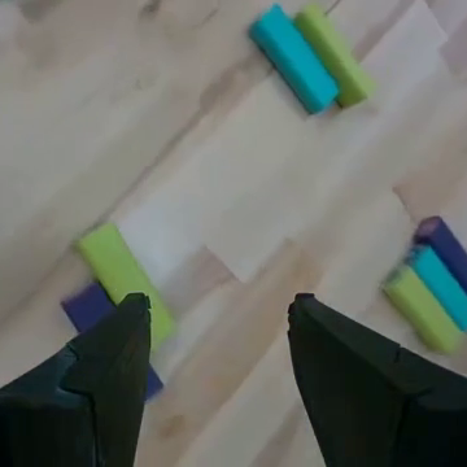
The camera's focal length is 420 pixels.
Operator: If the dark purple block located at column 433, row 234 slid a bit rightward in the camera's view, would the room between it and the gripper become smaller or larger?
Robot: larger
Operator: Seen from the camera, is the motion left or right when the hand shifts sideways from where the cyan-blue rectangular block located at column 275, row 34 is to where the dark purple block located at column 433, row 234 is?
Robot: right
Operator: Is a leftward sweep from the image centre the one that risks meeting the yellow-green block located at column 122, row 278?
Robot: yes
Operator: If this image were projected onto a thin screen and watched from in front of the screen, would the cyan-blue rectangular block located at column 275, row 34 appear to the right or left of the yellow-green block located at column 122, row 278?
Robot: right
Operator: Rejecting the object shown lower in the frame, which of the dark purple block located at column 433, row 234 or the cyan-blue rectangular block located at column 275, row 34 would be chosen?
Robot: the cyan-blue rectangular block
